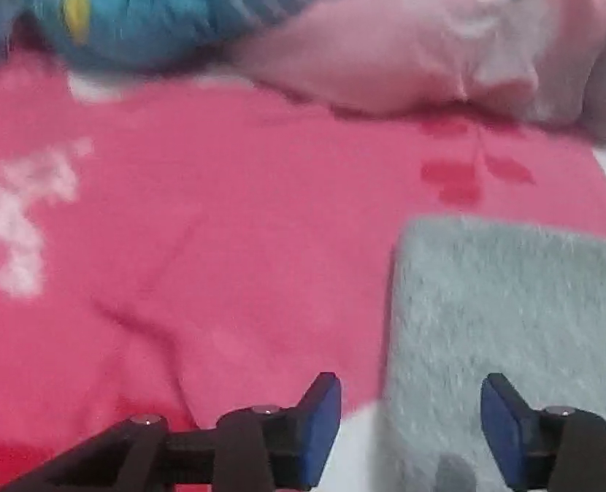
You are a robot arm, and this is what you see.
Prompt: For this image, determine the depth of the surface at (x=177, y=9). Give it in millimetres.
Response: The range from the camera to the surface at (x=177, y=9) is 449 mm.

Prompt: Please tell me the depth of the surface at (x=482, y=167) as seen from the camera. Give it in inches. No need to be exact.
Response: The distance between the lens and the surface at (x=482, y=167) is 17 in.

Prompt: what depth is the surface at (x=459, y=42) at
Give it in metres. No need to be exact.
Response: The range from the camera to the surface at (x=459, y=42) is 0.45 m.

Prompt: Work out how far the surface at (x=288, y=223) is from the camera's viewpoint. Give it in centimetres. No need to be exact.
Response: The surface at (x=288, y=223) is at a depth of 32 cm.

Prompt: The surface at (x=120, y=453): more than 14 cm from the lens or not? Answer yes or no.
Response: no

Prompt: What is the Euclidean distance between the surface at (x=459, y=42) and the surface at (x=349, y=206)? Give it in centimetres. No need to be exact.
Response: Measured in 3D, the distance from the surface at (x=459, y=42) to the surface at (x=349, y=206) is 22 cm.

